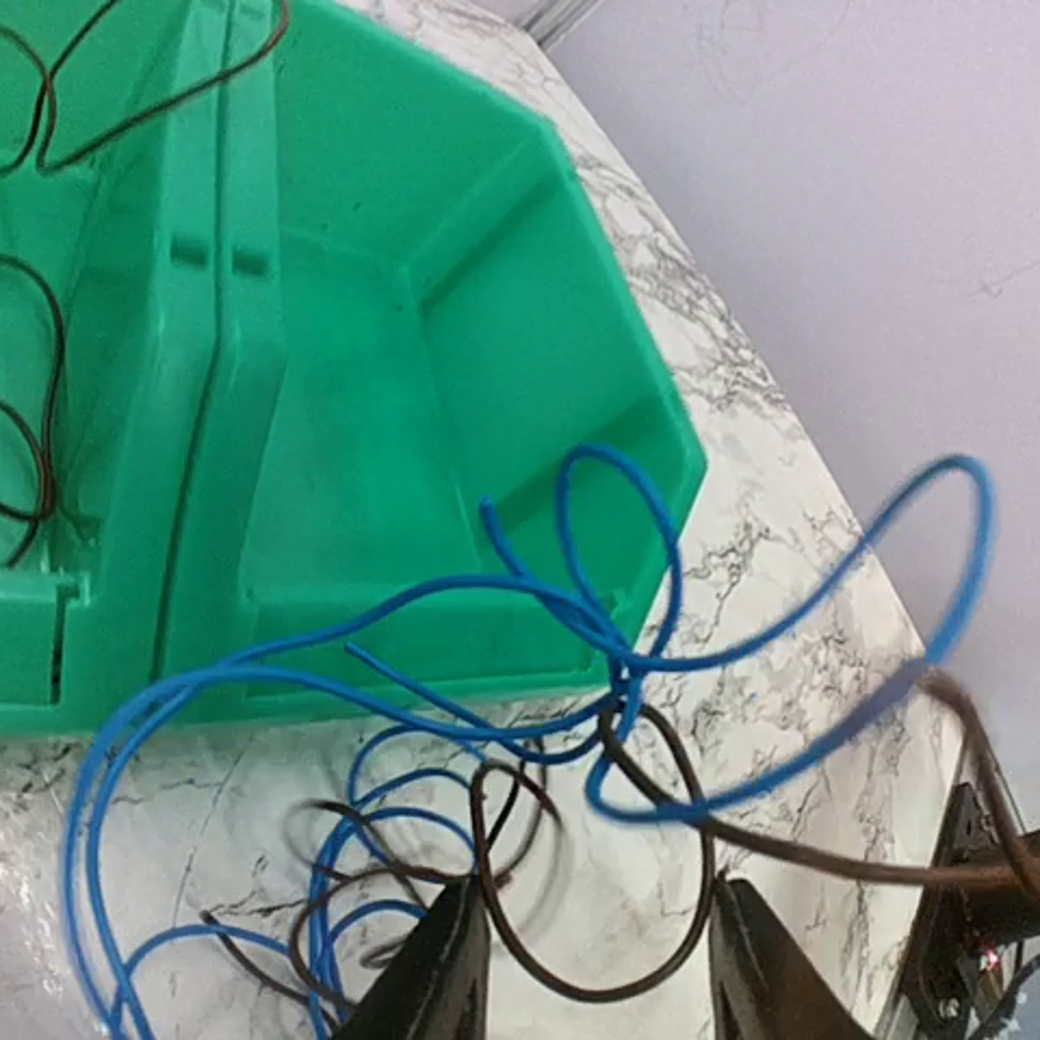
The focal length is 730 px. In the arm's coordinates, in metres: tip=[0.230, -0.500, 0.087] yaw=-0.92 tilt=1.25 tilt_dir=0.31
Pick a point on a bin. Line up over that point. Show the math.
Bin: at (425, 284)
Going straight down, the gripper lands at: (350, 941)
Offset right in the picture ≈ -0.023 m (as if seen from straight overhead; perspective puts the point's pixel right of the landing spot)
Offset up in the picture ≈ 0.204 m
Picture right, in the arm's axes = (cos(yaw), sin(yaw)) = (cos(-0.92), sin(-0.92)) = (0.606, -0.796)
Picture up, in the arm's axes = (-sin(yaw), cos(yaw)) = (0.796, 0.606)
Move = offset right × picture right + offset up × picture up = -0.023 × (0.606, -0.796) + 0.204 × (0.796, 0.606) = (0.148, 0.142) m
New position = tip + move = (0.230, -0.500) + (0.148, 0.142) = (0.378, -0.358) m
Distance to move = √(0.148² + 0.142²) = 0.205 m
Lined up to begin with (within 0.02 m)? 0.205 ≥ 0.02, so no
